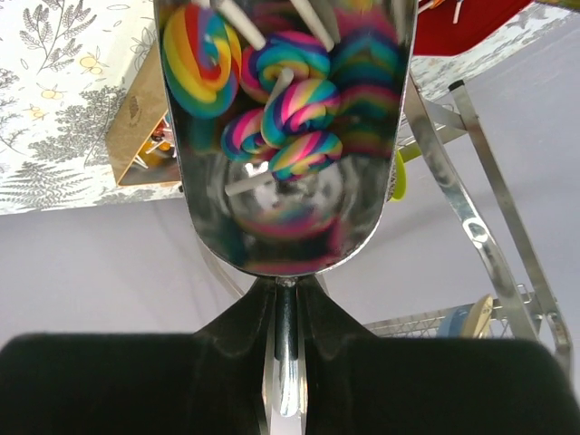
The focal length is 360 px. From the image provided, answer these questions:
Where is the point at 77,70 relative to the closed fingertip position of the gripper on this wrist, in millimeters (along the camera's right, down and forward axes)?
(-154, -130, 108)

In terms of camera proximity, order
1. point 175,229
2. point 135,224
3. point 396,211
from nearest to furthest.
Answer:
1. point 135,224
2. point 175,229
3. point 396,211

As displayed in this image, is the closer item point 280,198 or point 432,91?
point 280,198

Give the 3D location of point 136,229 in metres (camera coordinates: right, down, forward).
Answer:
(-0.263, 0.014, 0.607)

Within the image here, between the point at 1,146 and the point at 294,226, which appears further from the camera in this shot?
the point at 1,146

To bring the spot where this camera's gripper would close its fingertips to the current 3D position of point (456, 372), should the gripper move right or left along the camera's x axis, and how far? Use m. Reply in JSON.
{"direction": "right", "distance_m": 0.016}

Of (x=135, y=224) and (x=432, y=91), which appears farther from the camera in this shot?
(x=135, y=224)

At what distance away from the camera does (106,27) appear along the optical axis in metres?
0.23

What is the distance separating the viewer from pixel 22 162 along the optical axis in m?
0.35

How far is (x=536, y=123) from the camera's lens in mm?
531

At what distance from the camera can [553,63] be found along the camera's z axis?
1.664ft

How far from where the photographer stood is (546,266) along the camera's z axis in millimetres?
544

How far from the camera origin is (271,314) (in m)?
0.09

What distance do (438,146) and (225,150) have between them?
287mm

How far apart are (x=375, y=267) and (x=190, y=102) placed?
2.360 feet

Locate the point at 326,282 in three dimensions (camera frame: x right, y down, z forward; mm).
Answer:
(86, 143, 845)

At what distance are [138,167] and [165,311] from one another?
299mm

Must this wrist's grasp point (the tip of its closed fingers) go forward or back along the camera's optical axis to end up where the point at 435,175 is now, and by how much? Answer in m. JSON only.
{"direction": "forward", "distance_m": 0.196}

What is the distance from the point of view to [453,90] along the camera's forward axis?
555 mm

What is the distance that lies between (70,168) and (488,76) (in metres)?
0.61

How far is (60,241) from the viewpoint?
523 mm

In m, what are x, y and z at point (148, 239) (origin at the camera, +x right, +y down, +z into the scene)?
(-0.246, 0.031, 0.615)

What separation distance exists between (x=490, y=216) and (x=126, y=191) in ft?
1.99

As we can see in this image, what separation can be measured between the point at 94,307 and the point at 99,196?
167mm

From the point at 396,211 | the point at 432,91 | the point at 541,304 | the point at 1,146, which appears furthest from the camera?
the point at 396,211

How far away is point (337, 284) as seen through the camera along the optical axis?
2.713 feet

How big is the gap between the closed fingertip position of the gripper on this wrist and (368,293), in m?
0.67
